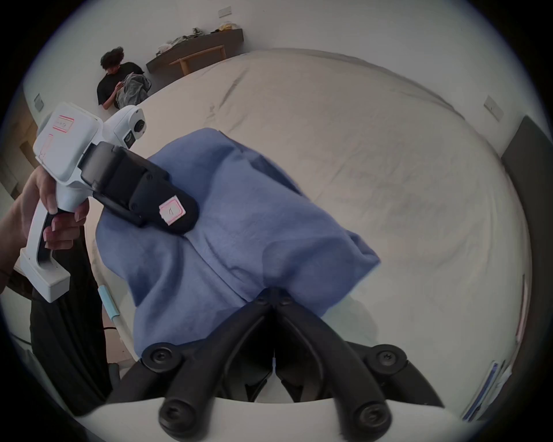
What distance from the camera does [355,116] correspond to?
23.0 centimetres

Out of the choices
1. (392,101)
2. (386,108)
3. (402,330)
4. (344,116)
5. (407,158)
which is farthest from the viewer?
(392,101)

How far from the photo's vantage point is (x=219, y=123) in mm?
238

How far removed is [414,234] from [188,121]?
41.5cm

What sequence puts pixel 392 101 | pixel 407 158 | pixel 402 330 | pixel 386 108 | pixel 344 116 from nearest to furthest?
1. pixel 402 330
2. pixel 407 158
3. pixel 344 116
4. pixel 386 108
5. pixel 392 101

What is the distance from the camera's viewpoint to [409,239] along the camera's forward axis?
5.32 inches

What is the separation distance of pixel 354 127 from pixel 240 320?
28.3 cm

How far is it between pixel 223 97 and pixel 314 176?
313 millimetres

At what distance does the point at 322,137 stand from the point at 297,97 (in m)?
0.153

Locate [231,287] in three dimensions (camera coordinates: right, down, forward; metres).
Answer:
(-0.036, 0.053, 0.120)

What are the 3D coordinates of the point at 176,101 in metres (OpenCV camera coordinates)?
(-0.301, -0.363, 0.344)

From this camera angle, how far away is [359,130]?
21.1 cm

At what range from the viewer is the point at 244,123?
22.9 cm

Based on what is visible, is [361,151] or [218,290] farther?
[361,151]

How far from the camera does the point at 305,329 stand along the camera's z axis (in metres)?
0.061

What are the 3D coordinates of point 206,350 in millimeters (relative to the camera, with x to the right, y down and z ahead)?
(-27, 50, 46)

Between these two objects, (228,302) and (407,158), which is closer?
(228,302)

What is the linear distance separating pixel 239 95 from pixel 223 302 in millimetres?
392

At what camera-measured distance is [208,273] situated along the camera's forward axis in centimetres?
12.7

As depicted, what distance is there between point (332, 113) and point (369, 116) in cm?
7.9

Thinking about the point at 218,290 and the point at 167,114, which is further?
the point at 167,114

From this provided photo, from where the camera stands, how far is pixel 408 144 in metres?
0.200

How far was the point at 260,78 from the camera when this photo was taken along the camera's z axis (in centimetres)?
34.8
